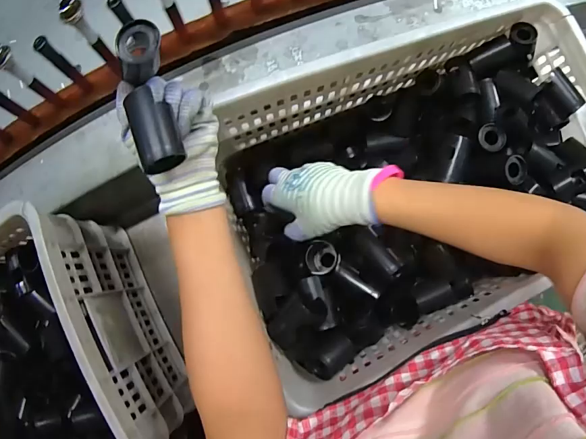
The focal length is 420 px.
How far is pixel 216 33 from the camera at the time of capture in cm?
51.0

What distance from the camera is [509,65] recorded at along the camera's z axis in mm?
508

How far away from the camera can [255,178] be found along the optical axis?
0.599 meters

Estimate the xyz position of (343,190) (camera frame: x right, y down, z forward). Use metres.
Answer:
(0.052, -0.029, 0.420)

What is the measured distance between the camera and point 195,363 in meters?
0.352

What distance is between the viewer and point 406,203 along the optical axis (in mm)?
390

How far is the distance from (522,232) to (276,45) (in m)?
0.389

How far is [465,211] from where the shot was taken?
363mm

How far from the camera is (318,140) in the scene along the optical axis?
611mm

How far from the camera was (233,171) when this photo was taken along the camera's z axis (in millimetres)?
611

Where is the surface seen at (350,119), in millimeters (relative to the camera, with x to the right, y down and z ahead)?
(85, -150, 608)

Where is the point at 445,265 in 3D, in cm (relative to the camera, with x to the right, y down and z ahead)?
(19.5, 6.2, 51.2)

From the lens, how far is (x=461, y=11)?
515mm

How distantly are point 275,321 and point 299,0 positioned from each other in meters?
0.406

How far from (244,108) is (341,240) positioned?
223mm

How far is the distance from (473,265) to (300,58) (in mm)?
358

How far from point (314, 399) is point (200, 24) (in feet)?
1.542
